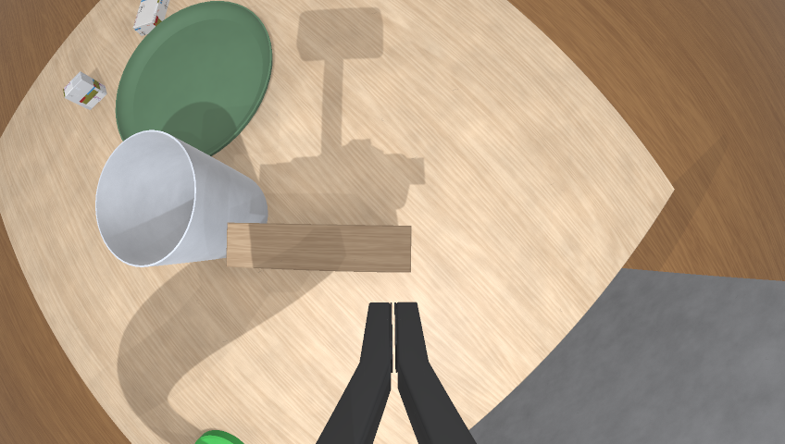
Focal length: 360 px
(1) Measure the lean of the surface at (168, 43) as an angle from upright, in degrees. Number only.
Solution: 89
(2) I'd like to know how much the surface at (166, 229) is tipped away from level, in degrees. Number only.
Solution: 89
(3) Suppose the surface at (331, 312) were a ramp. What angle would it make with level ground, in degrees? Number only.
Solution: 0
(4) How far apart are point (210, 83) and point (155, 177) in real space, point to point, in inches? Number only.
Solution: 7.0
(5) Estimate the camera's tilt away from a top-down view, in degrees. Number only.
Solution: 4
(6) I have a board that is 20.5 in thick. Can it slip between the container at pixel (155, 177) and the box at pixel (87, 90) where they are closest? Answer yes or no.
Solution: no
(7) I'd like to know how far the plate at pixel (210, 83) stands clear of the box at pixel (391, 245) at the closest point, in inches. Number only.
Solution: 5.1
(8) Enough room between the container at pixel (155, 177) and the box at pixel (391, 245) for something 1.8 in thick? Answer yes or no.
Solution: no
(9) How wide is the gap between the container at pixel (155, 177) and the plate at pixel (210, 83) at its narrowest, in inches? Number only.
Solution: 0.7
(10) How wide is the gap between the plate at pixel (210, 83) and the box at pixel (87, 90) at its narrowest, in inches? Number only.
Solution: 2.1
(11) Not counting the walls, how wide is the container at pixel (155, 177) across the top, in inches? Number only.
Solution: 4.3
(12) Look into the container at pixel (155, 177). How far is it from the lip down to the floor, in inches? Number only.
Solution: 7.0
